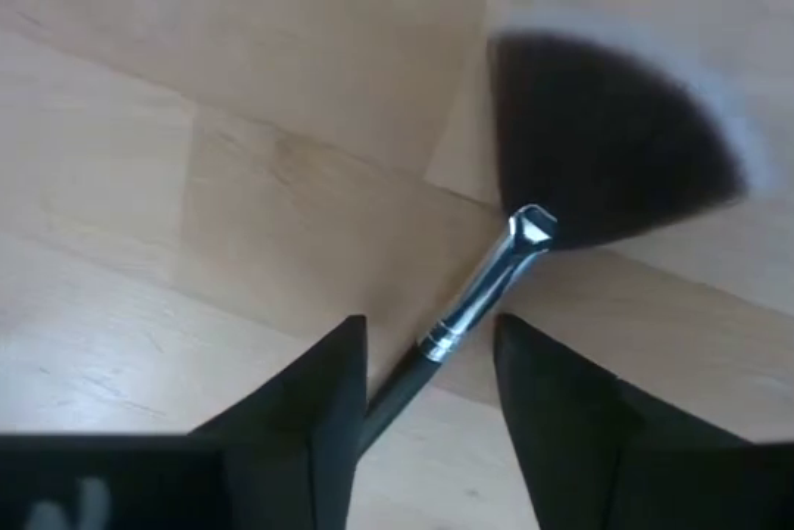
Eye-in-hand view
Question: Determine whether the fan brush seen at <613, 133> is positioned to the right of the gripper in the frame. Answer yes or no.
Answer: Yes.

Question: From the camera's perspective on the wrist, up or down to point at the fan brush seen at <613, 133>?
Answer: Up.

